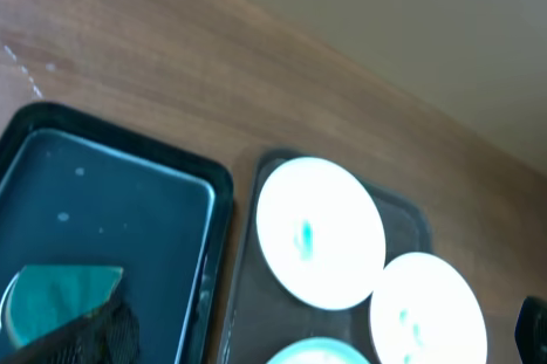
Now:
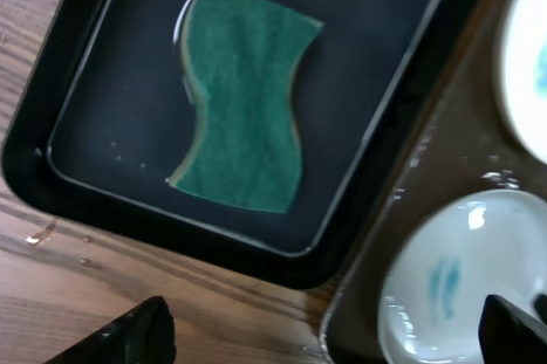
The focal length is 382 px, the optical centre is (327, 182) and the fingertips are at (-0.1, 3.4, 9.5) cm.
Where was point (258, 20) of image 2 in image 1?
[70, 281]
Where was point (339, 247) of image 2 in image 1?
out of view
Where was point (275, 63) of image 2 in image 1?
[89, 306]
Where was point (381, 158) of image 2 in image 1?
[196, 345]
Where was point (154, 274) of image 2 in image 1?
out of view
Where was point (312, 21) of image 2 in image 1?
[114, 269]
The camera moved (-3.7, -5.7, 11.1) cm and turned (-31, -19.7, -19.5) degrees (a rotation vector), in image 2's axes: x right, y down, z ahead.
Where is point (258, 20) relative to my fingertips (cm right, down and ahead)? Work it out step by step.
Same point in image 1: (70, 281)
Lens distortion: small, but the parallax is too slight for a reliable depth
Depth ≈ 20.6 cm
Right of the camera = (x - centre x) × depth / focal length = (258 - 327) × 20.6 / 382 = -3.7 cm
Down from the camera = (y - centre y) × depth / focal length = (20 - 182) × 20.6 / 382 = -8.7 cm
Offset = (right, down, depth) - fingertips = (-3.7, -8.7, 20.6) - (-0.1, 3.4, 9.5) = (-3.6, -12.1, 11.1) cm
Between the fingers? no
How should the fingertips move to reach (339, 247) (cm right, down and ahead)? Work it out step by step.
Same point in image 1: out of view, so can't triangulate
Depth ≈ 27.0 cm
Right of the camera = (x - centre x) × depth / focal length = (339 - 327) × 27.0 / 382 = 0.8 cm
Down from the camera = (y - centre y) × depth / focal length = (247 - 182) × 27.0 / 382 = 4.6 cm
Offset = (right, down, depth) - fingertips = (0.8, 4.6, 27.0) - (-0.1, 3.4, 9.5) = (0.9, 1.2, 17.5) cm
Between the fingers? no
